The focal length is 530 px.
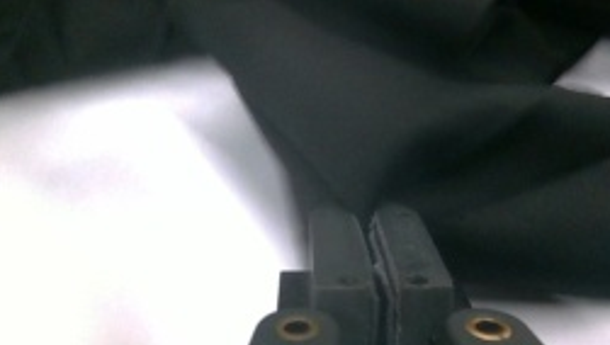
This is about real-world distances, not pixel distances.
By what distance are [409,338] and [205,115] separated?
0.116 m

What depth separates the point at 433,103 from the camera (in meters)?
0.140

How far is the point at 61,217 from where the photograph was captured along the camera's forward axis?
0.152 m

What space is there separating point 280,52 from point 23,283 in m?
0.098

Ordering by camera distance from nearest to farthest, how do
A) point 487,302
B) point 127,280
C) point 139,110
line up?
point 487,302 → point 127,280 → point 139,110

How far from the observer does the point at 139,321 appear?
129mm

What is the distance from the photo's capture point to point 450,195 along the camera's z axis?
0.406ft

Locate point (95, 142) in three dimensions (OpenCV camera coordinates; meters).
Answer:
(-0.066, -0.009, 0.169)

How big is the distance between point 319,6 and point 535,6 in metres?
0.070

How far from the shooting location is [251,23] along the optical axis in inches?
6.71

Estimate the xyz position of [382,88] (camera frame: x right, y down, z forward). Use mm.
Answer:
(22, -23, 150)

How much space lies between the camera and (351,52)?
0.545ft

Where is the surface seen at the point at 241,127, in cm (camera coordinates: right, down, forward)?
(-2.0, -1.4, 16.6)

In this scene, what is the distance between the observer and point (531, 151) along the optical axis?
13.0 cm

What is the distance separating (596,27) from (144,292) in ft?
0.530

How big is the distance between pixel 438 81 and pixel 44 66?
0.132 meters

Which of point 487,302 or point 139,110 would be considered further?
point 139,110

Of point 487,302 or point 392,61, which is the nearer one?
point 487,302

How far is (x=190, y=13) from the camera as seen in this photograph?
17.6 cm

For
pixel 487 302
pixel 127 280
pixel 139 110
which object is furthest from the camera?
pixel 139 110

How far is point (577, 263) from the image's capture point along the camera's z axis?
0.328ft

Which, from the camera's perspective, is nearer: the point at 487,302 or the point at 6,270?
the point at 487,302

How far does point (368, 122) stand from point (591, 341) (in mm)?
71
